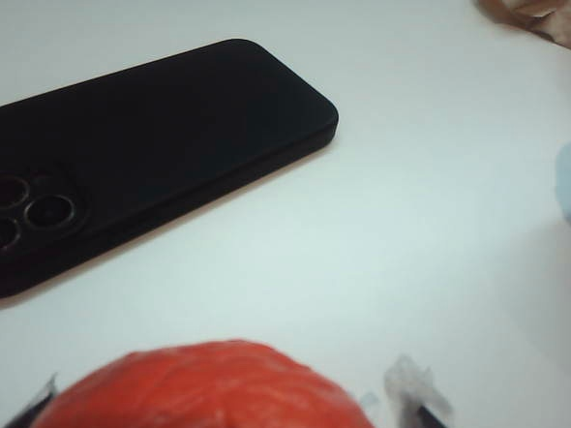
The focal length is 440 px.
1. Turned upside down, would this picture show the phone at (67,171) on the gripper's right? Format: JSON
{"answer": "yes"}
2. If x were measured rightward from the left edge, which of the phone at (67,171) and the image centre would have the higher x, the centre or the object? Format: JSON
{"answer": "the centre"}
